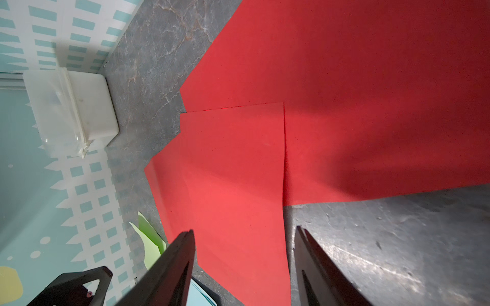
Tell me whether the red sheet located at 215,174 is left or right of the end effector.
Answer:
Left
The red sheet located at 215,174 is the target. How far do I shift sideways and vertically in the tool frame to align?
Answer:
Left by 1.2 inches, down by 0.9 inches
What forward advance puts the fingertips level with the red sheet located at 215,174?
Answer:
3.9 inches
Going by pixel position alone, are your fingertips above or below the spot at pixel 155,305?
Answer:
Above
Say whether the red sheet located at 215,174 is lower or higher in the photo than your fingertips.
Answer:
Higher
